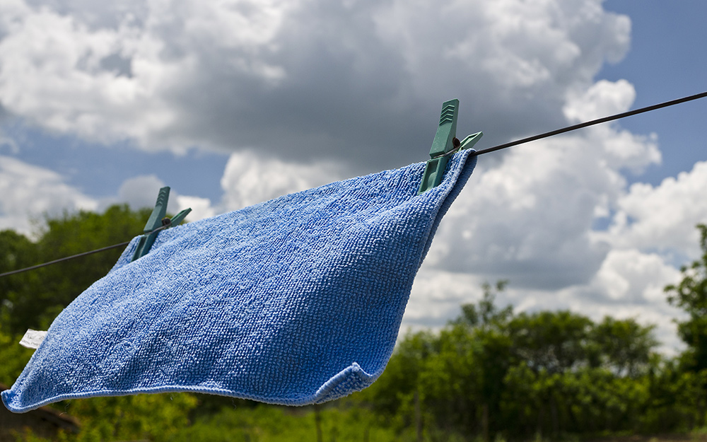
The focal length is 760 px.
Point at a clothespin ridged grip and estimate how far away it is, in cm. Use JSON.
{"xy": [444, 146], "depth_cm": 54.9}
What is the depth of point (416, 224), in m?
0.50
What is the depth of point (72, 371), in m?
0.64
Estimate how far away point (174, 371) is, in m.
0.55
